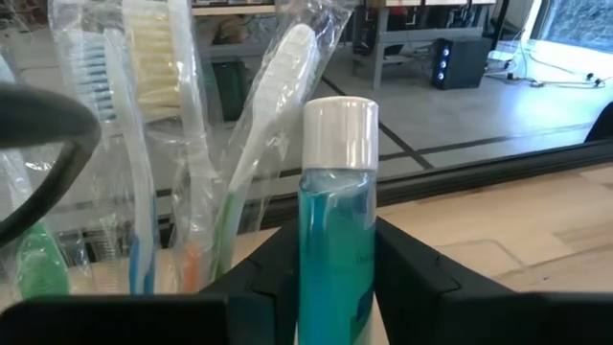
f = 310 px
Does the spot at pixel <386, 168> appear deeper in the image than the white cap at <340, 135>? (Y/N) Answer: Y
Is the spot at pixel <218, 181> or is the spot at pixel <420, 165> the farther one from the camera? Answer in a sentence. Answer: Of the pair the spot at pixel <218, 181> and the spot at pixel <420, 165>, the one farther out is the spot at pixel <420, 165>.
Please tell me the depth of the spot at pixel <286, 213> as seen from the camera. Answer in a sentence. Answer: The spot at pixel <286, 213> lies at roughly 26.8 cm from the camera.
So how far away from us is the spot at pixel <280, 92> in this picture? Answer in a sentence. Answer: The spot at pixel <280, 92> appears at a camera distance of 8.7 cm.
Let me know the depth of the spot at pixel <550, 245>. Answer in a sentence. Answer: The spot at pixel <550, 245> lies at roughly 24.6 cm from the camera.
Estimate the true distance between the spot at pixel <443, 107> and the white cap at <340, 135>. Answer in a sentence. Answer: Going straight from the spot at pixel <443, 107> to the white cap at <340, 135> covers 316.1 cm.
Tell me the distance from the viewpoint to the spot at pixel <443, 107>. Answer in a sentence. Answer: In this image, the depth of the spot at pixel <443, 107> is roughly 290.7 cm.
